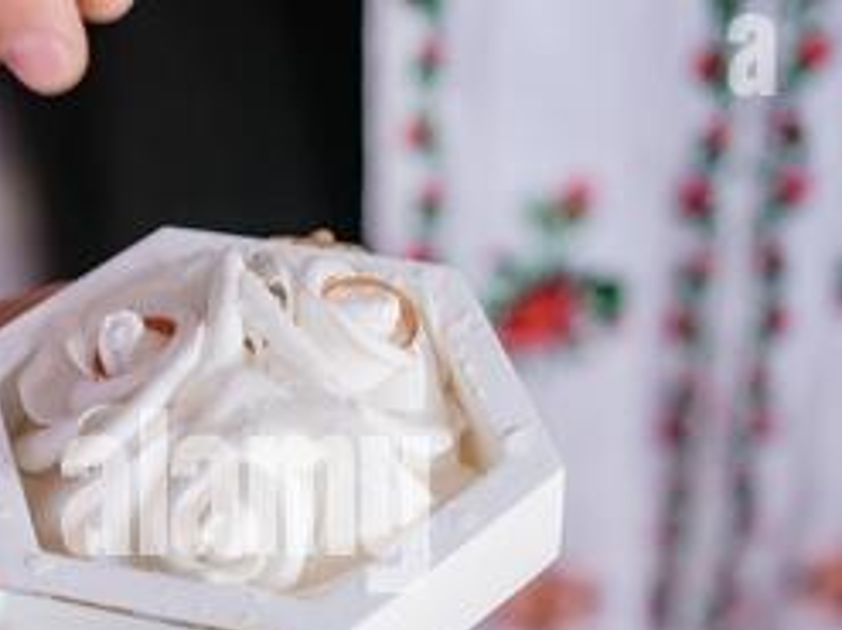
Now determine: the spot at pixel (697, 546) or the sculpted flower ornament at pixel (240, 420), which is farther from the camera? Probably the spot at pixel (697, 546).
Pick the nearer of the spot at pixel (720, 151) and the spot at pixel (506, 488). It looks like the spot at pixel (506, 488) is nearer.
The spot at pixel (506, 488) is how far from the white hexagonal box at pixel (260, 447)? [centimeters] Roughly 4.2 cm.
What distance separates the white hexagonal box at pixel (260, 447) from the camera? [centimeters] Roughly 45.4 cm.
